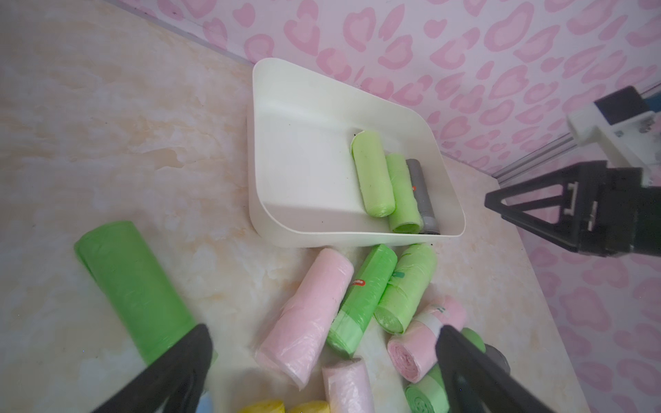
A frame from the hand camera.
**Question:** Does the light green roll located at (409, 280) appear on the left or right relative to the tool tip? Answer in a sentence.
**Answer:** Horizontally, the light green roll located at (409, 280) is offset from the gripper to the right.

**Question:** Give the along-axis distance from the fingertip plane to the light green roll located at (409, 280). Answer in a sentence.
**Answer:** Measured along the approach axis, the fingertips are short of the light green roll located at (409, 280) by 183 millimeters.

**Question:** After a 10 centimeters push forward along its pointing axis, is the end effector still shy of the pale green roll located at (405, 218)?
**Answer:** Yes

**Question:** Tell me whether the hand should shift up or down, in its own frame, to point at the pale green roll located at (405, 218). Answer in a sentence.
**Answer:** To aim directly at the pale green roll located at (405, 218), the end effector must shift, in its own frame, down.

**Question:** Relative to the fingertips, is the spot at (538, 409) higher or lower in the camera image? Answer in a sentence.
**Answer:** The spot at (538, 409) is lower in the camera image.

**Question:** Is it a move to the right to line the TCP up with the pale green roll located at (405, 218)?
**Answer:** Yes

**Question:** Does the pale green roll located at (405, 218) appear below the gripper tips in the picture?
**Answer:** No.

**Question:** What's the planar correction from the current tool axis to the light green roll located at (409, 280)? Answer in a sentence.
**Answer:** The in-plane displacement from the gripper axis to the light green roll located at (409, 280) amounts to 122 millimeters to the right and 146 millimeters down.

